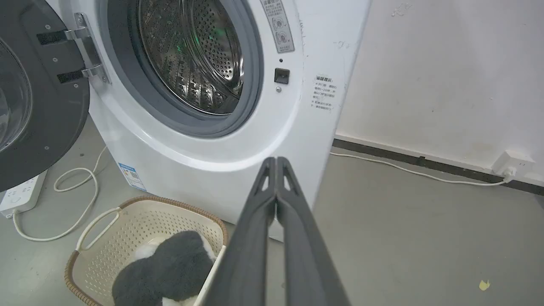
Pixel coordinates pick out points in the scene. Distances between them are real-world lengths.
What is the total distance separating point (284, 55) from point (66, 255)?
778 mm

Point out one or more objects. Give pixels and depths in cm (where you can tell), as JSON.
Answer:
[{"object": "white power strip", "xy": [21, 193]}, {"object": "basket", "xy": [106, 250], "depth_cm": 48.1}, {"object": "socket", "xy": [512, 163]}]

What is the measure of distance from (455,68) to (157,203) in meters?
0.981

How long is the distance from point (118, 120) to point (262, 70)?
1.324 feet

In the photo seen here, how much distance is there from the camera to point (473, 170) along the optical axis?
0.786 meters

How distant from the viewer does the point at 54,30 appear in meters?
0.355

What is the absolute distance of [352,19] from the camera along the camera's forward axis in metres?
0.233

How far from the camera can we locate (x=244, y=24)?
292 millimetres

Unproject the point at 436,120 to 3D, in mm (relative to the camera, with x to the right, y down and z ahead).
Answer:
(610, -110, 749)

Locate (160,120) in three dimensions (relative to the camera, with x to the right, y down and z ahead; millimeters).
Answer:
(-253, -70, 479)

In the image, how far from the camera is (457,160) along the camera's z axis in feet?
2.627

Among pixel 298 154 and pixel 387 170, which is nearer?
pixel 298 154

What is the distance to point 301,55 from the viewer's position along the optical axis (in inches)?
11.44

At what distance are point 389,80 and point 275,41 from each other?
61.6 cm

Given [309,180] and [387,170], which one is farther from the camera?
[387,170]

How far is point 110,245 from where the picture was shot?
0.491 meters

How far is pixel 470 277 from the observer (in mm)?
540
